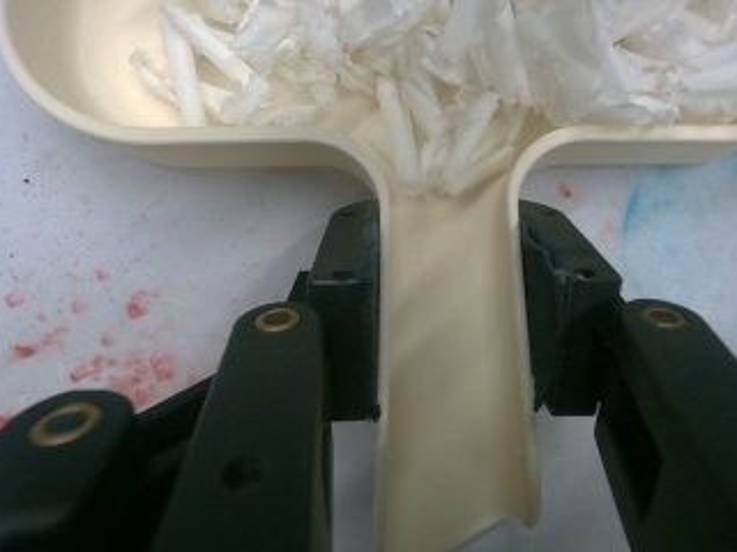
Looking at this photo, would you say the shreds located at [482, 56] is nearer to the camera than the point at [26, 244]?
yes
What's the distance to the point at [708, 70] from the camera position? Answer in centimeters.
8.9 cm
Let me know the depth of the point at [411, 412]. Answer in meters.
0.089 m
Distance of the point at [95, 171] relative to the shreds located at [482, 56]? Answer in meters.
0.087 m
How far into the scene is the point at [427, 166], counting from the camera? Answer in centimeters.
9.6 cm
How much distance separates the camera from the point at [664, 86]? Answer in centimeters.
8.9 cm
